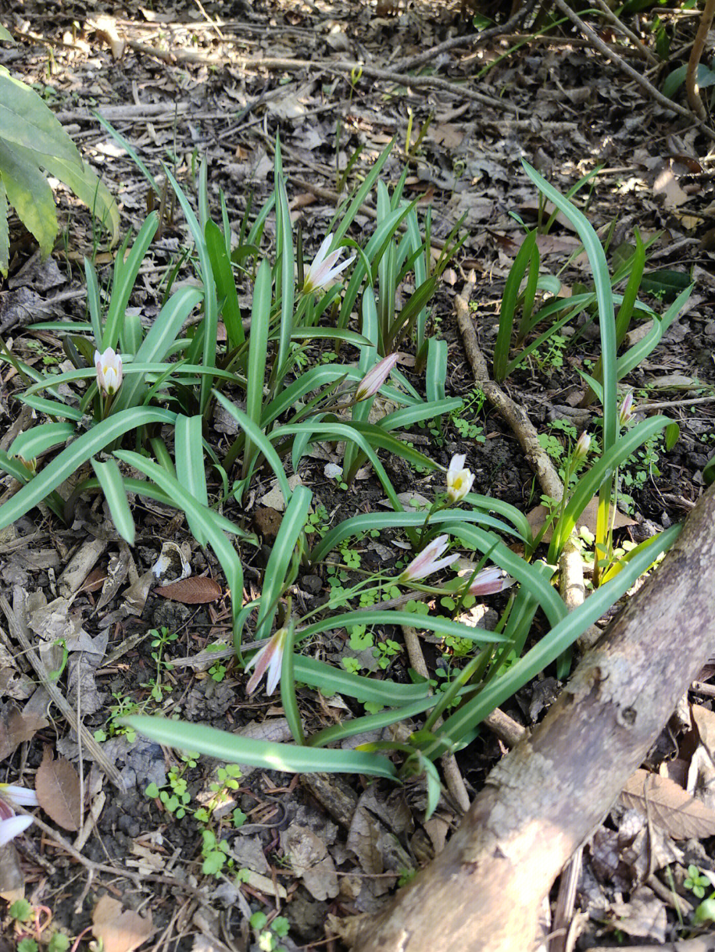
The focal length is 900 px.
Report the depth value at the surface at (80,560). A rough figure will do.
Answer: 59 centimetres
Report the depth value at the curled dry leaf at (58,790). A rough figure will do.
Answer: 49 centimetres
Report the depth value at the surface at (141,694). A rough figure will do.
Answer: 54 centimetres
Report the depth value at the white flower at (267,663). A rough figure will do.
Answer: 47 centimetres
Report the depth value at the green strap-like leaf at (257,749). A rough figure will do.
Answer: 44 centimetres
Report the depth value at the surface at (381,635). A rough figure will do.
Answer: 58 centimetres
